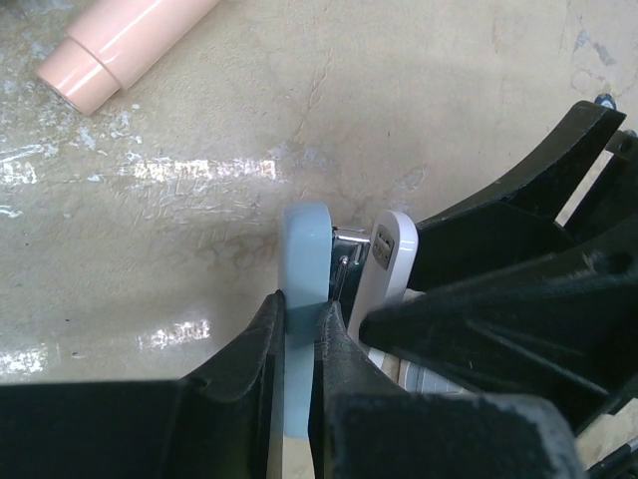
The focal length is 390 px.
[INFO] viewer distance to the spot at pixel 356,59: 24.9 cm
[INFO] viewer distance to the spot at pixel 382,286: 14.8 cm
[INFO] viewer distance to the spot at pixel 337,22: 24.1 cm
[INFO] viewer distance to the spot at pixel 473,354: 13.4 cm
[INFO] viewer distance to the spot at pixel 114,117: 18.8 cm
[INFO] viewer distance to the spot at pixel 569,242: 16.2 cm
